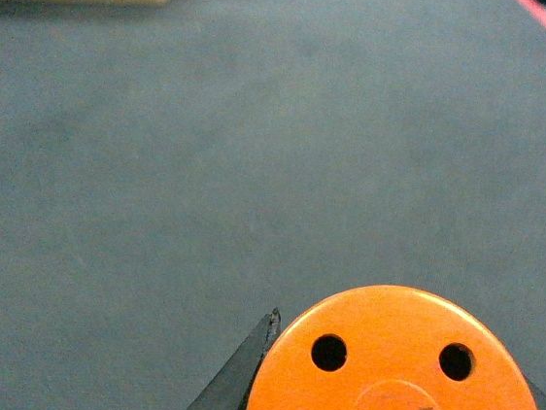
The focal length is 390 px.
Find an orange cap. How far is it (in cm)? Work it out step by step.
Location: (385, 373)
Edge pixels: (257, 373), (520, 373)
Size in the image = 520 - 257 = 263 px
Physical size ≈ 4.4 cm
Distance from the camera = focal length · physical size / size in the image = 390 · 4.4 / 263 = 6.5 cm
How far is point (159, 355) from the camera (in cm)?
26.8
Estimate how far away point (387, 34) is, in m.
0.71
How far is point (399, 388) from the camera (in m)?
0.06
